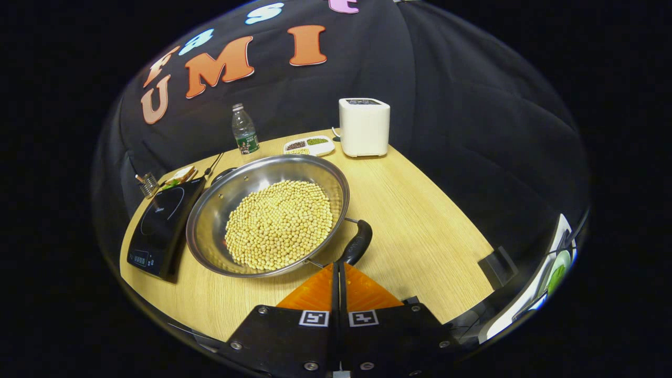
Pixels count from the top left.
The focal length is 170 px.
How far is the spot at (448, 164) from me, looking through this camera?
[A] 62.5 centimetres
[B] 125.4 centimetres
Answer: A
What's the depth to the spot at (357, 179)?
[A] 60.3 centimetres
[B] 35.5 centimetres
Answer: B
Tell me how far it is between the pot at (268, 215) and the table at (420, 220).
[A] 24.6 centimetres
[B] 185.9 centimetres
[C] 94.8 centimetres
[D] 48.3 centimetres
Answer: A
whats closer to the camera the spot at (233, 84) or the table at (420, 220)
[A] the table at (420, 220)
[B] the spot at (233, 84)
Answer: A
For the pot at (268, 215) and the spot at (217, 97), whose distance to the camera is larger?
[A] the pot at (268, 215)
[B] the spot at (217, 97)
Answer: B
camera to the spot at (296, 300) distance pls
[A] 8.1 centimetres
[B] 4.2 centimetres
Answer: A
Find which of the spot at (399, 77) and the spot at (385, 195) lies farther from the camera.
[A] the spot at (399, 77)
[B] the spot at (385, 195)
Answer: A
